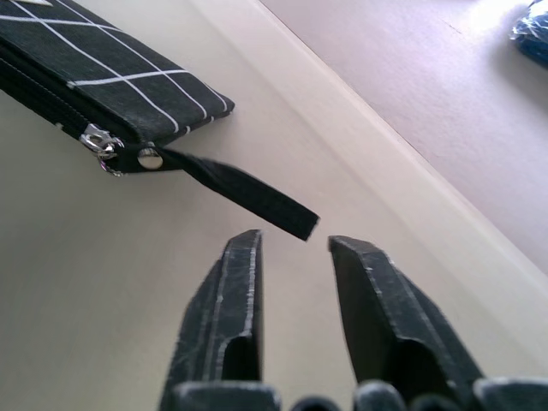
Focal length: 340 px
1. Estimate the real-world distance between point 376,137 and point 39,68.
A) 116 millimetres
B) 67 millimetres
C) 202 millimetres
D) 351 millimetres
C
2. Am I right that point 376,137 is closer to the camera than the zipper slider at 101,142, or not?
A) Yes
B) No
B
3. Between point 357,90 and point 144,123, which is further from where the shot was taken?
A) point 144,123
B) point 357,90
B
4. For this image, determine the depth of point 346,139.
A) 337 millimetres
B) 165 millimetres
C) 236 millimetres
C
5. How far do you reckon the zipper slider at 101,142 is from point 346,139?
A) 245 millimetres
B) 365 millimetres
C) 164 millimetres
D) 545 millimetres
C
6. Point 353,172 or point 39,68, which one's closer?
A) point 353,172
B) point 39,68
B
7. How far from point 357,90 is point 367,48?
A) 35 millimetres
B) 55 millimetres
B
